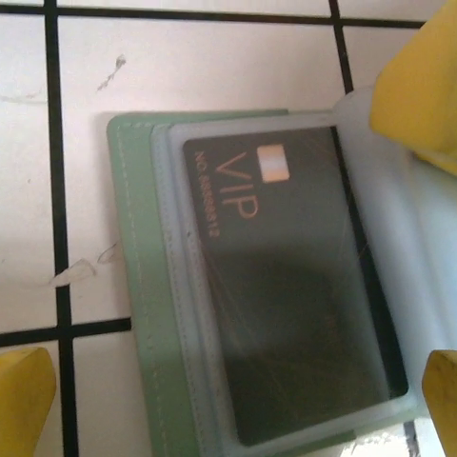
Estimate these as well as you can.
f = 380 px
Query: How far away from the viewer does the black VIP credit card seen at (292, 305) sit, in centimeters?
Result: 10.7 cm.
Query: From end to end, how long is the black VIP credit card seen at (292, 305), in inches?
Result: 3.4 in.
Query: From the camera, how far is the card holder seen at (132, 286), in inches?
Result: 4.1 in.
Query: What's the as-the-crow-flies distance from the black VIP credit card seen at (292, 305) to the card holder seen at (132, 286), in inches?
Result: 1.8 in.
